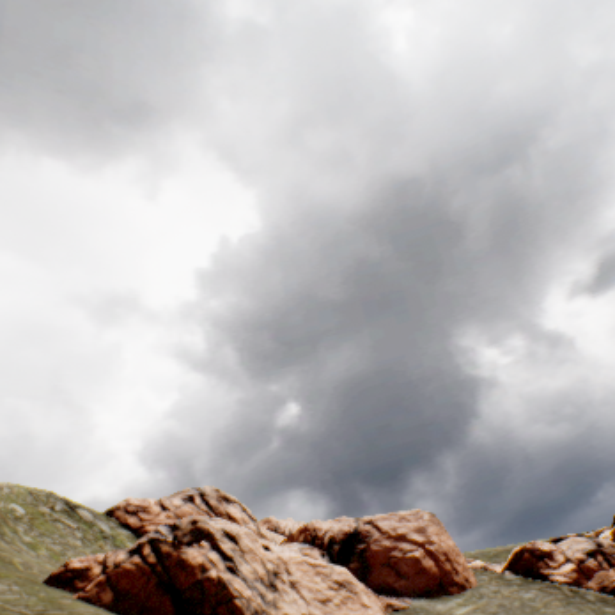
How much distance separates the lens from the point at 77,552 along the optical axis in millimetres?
40377

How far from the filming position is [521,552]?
4189cm

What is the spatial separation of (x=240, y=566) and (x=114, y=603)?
6.65 m

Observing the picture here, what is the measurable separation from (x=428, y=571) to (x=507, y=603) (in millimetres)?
4872

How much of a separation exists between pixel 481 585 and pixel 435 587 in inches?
120

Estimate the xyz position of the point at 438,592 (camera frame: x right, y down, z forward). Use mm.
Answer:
(7748, 17117, 33732)

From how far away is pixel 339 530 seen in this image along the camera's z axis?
38.0 m

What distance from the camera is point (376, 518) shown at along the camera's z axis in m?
39.7

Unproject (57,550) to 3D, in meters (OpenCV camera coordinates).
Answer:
(-17.62, 17.16, 39.09)

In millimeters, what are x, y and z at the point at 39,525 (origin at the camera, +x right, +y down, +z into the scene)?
(-20639, 16874, 42765)

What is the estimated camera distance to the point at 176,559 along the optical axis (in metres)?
29.4

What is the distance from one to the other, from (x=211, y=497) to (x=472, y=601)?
100ft

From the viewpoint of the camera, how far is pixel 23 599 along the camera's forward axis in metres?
26.2

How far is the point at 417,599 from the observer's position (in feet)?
108

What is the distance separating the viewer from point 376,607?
30.1m

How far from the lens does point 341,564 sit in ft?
119
